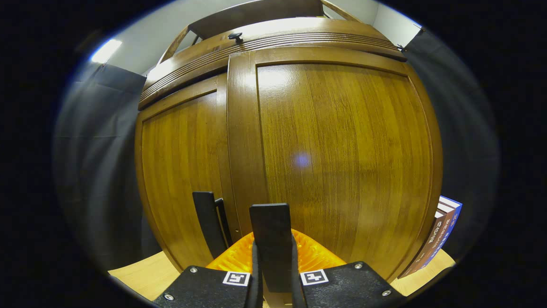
Estimate the distance between the camera and point x=328, y=74.
Answer: Estimated at 14.8 centimetres.
Estimate the distance between the camera and point x=230, y=139.
Answer: Estimated at 15.6 centimetres.
Estimate the distance between the camera and point x=285, y=77.
Answer: Estimated at 15.3 centimetres.
Estimate the distance between the camera and point x=309, y=199.
Answer: Estimated at 15.2 centimetres.
Estimate the distance between the camera and point x=187, y=129.
Answer: Estimated at 21.2 centimetres.
Estimate the distance between the camera and point x=320, y=195.
Answer: Estimated at 15.1 centimetres.
